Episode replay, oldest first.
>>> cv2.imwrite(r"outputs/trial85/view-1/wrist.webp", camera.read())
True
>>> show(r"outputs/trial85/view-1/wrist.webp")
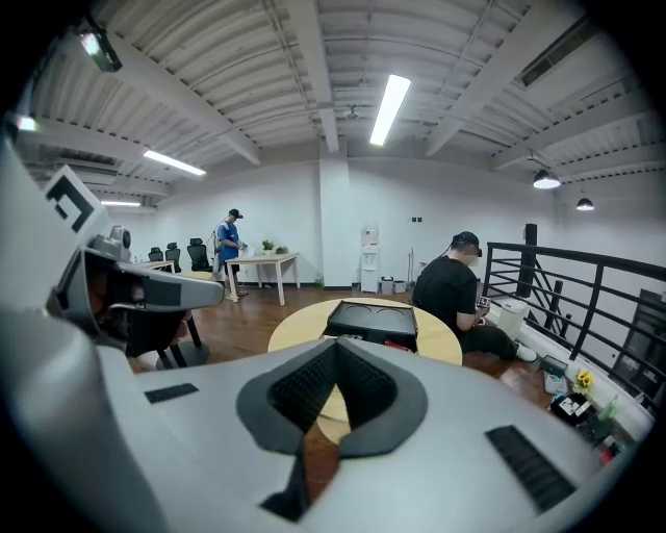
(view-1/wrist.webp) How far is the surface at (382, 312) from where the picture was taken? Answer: Maybe 0.47 meters.
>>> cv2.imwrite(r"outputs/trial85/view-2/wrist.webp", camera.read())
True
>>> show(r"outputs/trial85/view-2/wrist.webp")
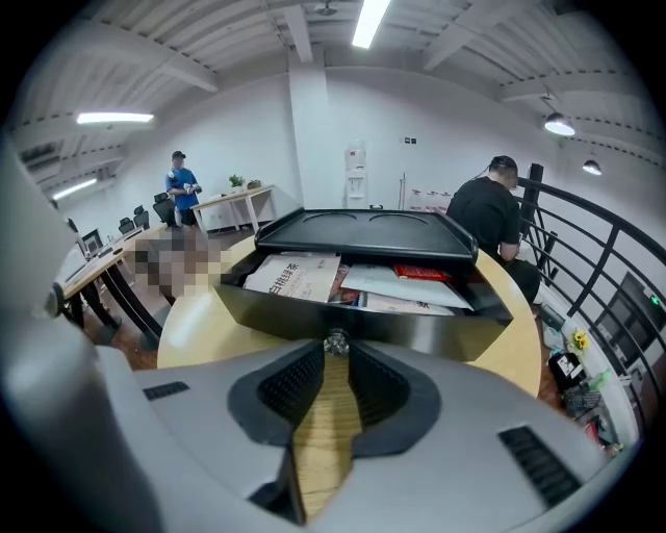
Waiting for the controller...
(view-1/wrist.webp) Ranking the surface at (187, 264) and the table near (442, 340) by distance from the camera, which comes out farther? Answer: I think the surface at (187, 264).
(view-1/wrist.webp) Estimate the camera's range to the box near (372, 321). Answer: That's 0.42 meters.
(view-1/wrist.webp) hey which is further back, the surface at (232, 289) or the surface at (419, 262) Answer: The surface at (419, 262) is farther.
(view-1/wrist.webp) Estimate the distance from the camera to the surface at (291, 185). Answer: 2.99 meters, roughly.
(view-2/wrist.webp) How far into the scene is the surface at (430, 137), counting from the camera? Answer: 2.02 meters from the camera.
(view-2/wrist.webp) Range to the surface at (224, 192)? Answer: I'd estimate 2.51 meters.
